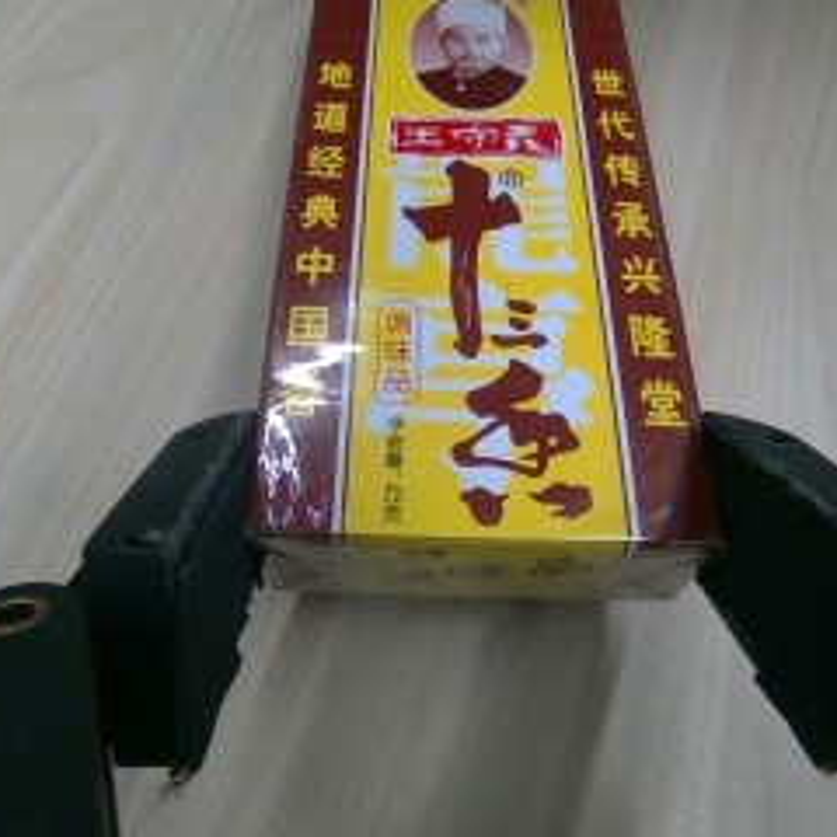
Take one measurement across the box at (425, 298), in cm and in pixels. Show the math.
Real size ≈ 4.8 cm
Edge pixels: (277, 298), (674, 298)
Size in the image = 674 - 277 = 397 px
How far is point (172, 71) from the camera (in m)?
0.17
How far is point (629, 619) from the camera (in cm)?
12.2
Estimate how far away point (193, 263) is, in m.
0.15
